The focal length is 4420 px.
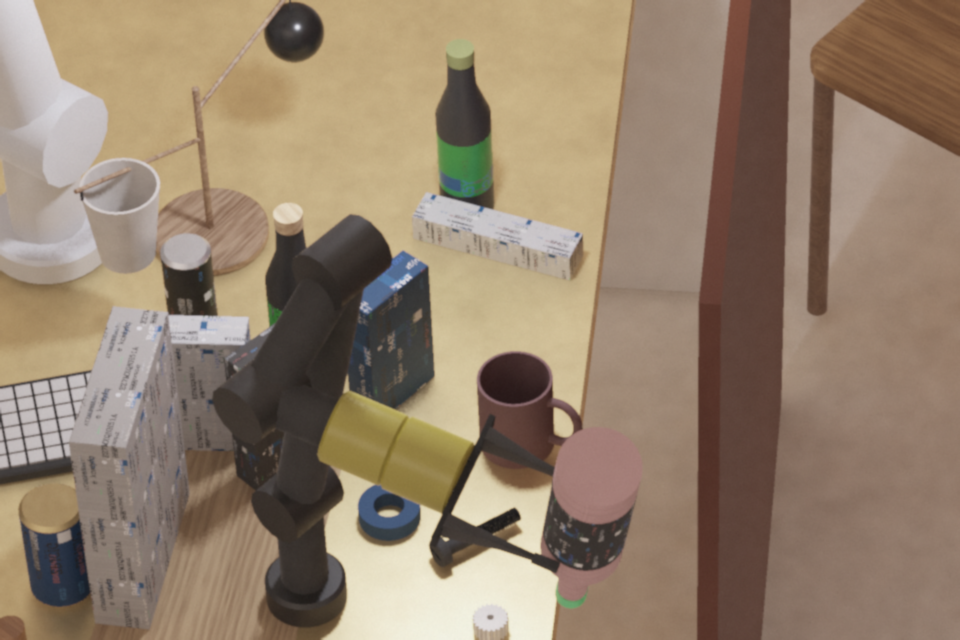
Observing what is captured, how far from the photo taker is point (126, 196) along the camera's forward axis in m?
4.661

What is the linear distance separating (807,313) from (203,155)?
145.4cm

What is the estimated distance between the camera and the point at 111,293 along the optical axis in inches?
187.91

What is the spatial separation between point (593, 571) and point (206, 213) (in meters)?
0.953

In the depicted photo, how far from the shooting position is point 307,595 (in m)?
4.420

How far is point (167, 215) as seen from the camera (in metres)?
4.834

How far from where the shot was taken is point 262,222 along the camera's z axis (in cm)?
482.1

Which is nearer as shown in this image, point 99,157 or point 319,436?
point 319,436

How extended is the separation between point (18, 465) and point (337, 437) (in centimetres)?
66.9

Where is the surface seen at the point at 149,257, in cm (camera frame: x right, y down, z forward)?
(-34.8, -6.6, 465.4)

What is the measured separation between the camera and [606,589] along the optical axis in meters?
5.649

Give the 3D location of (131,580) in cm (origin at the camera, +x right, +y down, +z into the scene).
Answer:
(-34.6, 25.8, 438.9)

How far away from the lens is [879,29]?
5687mm

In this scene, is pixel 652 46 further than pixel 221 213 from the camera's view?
Yes

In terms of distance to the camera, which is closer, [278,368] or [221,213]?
[278,368]

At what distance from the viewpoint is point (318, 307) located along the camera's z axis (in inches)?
158.13

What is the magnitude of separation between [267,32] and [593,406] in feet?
4.096

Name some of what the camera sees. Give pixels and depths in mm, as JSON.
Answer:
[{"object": "can", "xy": [188, 276], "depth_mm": 4619}, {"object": "bottle", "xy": [590, 509], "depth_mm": 3874}]
